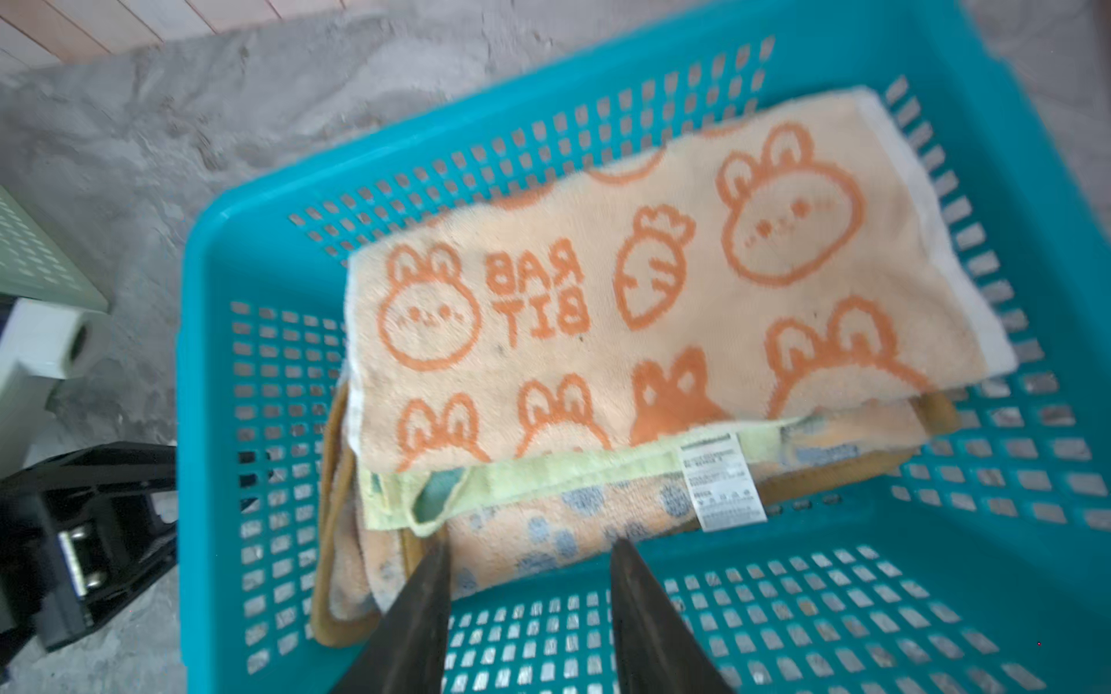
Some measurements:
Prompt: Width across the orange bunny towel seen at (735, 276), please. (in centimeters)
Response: That'd be about 11.3 cm.

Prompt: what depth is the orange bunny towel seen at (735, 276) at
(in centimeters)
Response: About 15.8 cm from the camera.

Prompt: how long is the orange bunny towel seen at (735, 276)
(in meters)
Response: 0.240 m end to end.

